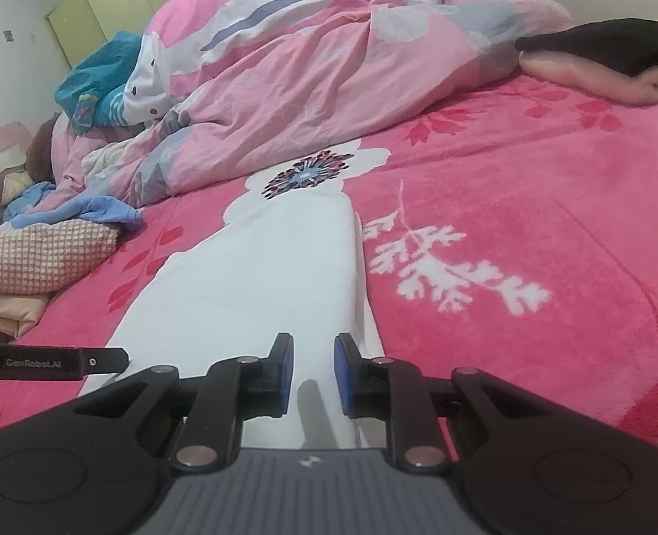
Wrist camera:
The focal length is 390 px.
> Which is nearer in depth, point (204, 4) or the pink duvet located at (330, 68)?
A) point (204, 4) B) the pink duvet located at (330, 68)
B)
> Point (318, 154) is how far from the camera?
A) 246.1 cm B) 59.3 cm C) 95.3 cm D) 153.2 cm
B)
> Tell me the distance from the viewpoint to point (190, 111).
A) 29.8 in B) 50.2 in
A)
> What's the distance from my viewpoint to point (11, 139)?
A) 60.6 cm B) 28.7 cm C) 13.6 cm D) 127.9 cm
D)
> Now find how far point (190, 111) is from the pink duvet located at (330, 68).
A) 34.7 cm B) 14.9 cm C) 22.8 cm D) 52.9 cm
A)
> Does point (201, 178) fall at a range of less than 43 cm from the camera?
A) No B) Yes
A)
